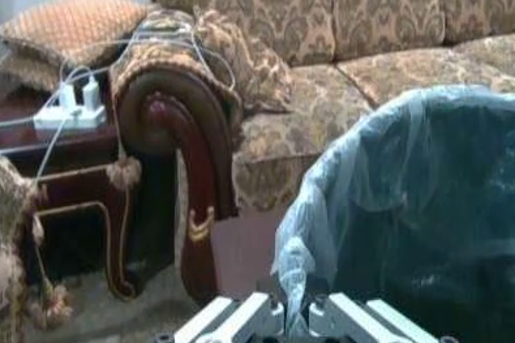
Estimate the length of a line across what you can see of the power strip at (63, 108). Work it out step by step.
True size ≈ 21.2 cm
Opposite edges: (36, 113), (101, 102)
Size in pixels = √((101 - 36)² + (113 - 102)²) = 66 px
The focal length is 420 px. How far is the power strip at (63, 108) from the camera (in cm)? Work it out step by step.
Distance = focal length · true size / size in pixels = 420 · 21.2 / 66 = 134.9 cm
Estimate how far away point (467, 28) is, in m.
1.980
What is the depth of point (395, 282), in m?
0.263
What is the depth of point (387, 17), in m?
1.899
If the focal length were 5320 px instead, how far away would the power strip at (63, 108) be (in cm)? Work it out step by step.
Distance = focal length · true size / size in pixels = 5320 · 21.2 / 66 = 1708.8 cm
